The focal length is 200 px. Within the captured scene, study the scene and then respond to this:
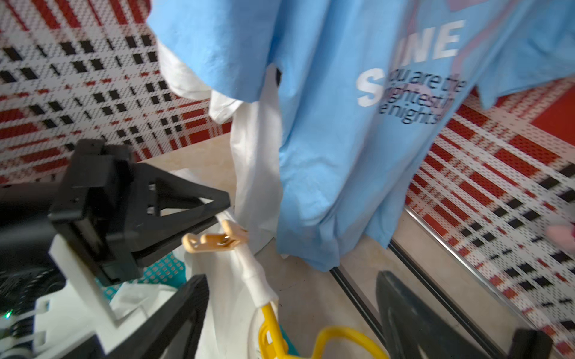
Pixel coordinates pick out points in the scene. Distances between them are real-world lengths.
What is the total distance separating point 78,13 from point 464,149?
84.1 cm

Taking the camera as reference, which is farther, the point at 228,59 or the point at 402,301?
the point at 228,59

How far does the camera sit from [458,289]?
1.529 feet

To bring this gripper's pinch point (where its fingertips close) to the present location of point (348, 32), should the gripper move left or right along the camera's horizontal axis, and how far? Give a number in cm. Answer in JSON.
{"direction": "right", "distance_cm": 5.1}

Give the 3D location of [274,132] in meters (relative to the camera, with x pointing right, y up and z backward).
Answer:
(-0.025, 0.071, -0.345)

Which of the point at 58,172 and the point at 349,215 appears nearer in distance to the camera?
the point at 349,215

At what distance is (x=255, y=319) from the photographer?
0.177 m

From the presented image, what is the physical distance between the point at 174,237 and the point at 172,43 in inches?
5.60

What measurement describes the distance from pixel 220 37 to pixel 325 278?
451 millimetres

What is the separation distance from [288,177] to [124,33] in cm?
47.1

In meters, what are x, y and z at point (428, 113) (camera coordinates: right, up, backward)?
(0.185, 0.079, -0.268)

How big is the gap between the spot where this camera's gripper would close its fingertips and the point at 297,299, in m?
0.375

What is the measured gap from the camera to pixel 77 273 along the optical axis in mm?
119

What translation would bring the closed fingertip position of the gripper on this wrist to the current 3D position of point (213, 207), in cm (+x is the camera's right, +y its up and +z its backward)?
(-6.9, 2.5, -8.6)

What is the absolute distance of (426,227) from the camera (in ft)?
1.879

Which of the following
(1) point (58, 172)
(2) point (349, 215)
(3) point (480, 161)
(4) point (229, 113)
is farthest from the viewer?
(1) point (58, 172)

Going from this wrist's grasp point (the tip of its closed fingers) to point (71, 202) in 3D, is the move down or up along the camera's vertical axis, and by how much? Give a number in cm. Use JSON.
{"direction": "up", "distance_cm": 3.7}

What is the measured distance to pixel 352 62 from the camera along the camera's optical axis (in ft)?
0.623

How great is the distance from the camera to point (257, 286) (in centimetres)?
15.9

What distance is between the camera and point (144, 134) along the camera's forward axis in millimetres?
603

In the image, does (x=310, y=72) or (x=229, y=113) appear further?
(x=229, y=113)

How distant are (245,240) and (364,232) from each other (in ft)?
1.401

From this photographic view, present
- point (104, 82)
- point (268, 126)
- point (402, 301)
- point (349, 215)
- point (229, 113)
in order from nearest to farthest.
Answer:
point (402, 301)
point (229, 113)
point (268, 126)
point (349, 215)
point (104, 82)

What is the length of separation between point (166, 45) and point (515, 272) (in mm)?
754

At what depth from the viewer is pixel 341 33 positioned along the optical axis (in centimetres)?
18.0

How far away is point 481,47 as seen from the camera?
0.227 meters

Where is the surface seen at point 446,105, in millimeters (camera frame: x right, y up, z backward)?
(209, 89, -269)
